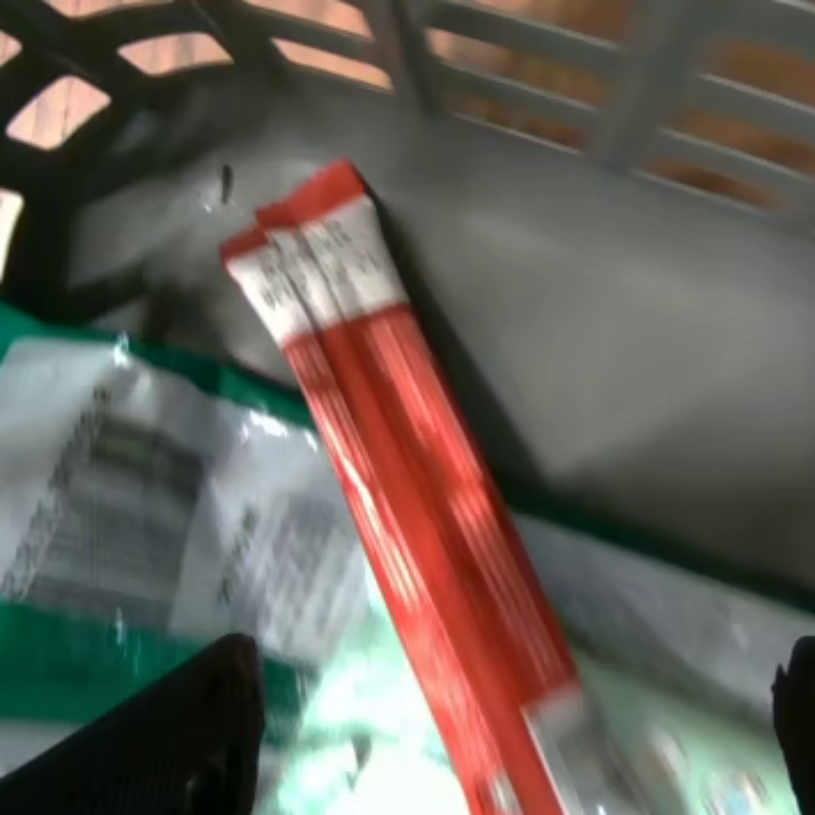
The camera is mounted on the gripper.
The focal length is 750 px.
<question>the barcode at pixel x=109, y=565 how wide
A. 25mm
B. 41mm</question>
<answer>A. 25mm</answer>
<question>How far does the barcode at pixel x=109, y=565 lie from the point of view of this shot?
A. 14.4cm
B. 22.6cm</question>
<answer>A. 14.4cm</answer>
